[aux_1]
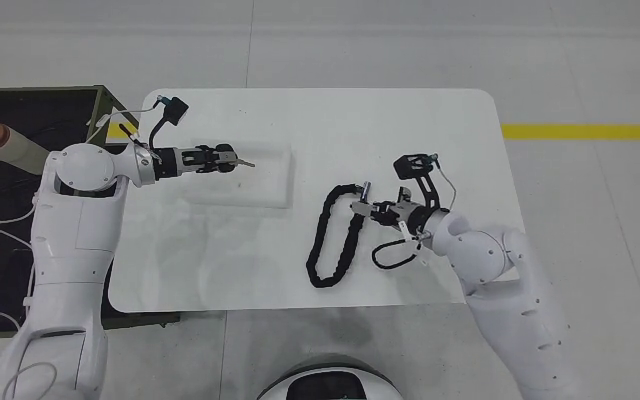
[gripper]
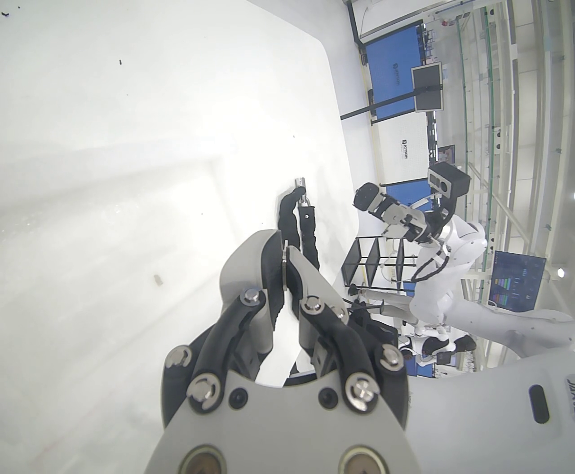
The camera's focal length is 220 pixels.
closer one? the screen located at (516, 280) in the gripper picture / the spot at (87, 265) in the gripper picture the spot at (87, 265) in the gripper picture
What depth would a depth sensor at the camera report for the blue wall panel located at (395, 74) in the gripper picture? 3.3 m
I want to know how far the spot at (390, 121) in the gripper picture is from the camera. 3.7 m
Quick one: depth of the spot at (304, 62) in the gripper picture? 0.5 m
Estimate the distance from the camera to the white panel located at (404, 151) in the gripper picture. 3.7 m
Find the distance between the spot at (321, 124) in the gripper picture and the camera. 0.6 m
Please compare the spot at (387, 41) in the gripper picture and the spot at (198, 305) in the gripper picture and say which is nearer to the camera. the spot at (198, 305) in the gripper picture
